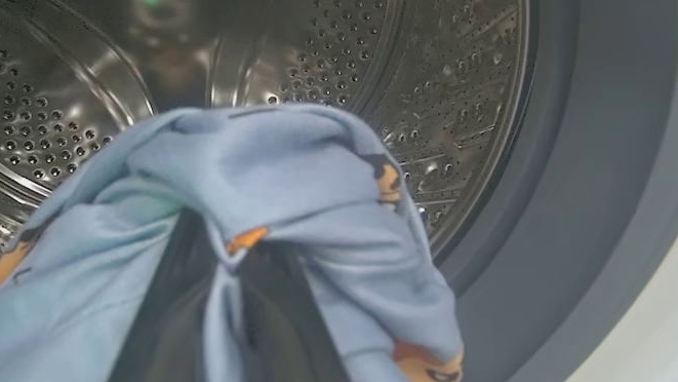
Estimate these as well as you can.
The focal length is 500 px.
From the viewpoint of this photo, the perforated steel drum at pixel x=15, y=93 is 38.7 centimeters away.
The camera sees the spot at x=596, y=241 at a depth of 21.0 centimeters.
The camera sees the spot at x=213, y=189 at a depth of 8.6 centimeters.
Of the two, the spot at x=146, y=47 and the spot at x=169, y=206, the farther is the spot at x=146, y=47.
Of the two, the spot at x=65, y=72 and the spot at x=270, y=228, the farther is the spot at x=65, y=72.
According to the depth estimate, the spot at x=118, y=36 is 39.5 centimeters from the camera.
